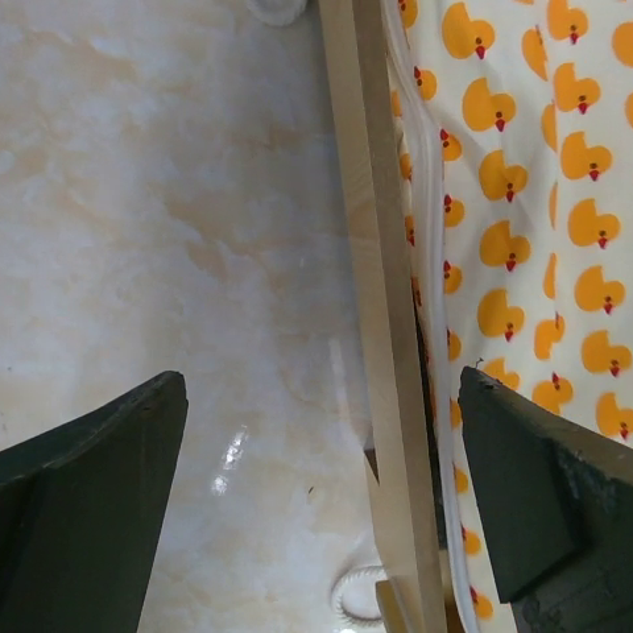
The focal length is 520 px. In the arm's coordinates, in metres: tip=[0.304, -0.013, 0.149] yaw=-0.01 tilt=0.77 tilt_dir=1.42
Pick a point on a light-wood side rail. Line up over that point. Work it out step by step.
Light-wood side rail: at (379, 303)
Going straight down, the gripper lands at: (290, 326)
Gap right in the image ≈ 0.026 m
Gap up in the image ≈ 0.020 m
Image right, in the arm's axes = (cos(yaw), sin(yaw)) = (cos(-0.01), sin(-0.01)) = (1.000, -0.010)
Image up, in the arm's axes = (-sin(yaw), cos(yaw)) = (0.010, 1.000)
Move = gap right × image right + gap up × image up = 0.026 × (1.000, -0.010) + 0.020 × (0.010, 1.000) = (0.026, 0.020) m
Target = tip + move = (0.304, -0.013) + (0.026, 0.020) = (0.330, 0.007) m
Length of the move = √(0.026² + 0.020²) = 0.033 m
Lined up before the move (within 0.02 m)? 0.033 ≥ 0.02, so no
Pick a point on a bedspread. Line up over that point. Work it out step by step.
Bedspread: at (574, 198)
Going straight down, the gripper lands at: (290, 326)
Gap right in the image ≈ 0.084 m
Gap up in the image ≈ 0.056 m
Image right, in the arm's axes = (cos(yaw), sin(yaw)) = (cos(-0.01), sin(-0.01)) = (1.000, -0.010)
Image up, in the arm's axes = (-sin(yaw), cos(yaw)) = (0.010, 1.000)
Move = gap right × image right + gap up × image up = 0.084 × (1.000, -0.010) + 0.056 × (0.010, 1.000) = (0.085, 0.055) m
Target = tip + move = (0.304, -0.013) + (0.085, 0.055) = (0.389, 0.042) m
Length of the move = √(0.085² + 0.055²) = 0.101 m
Lined up before the move (within 0.02 m)? 0.101 ≥ 0.02, so no
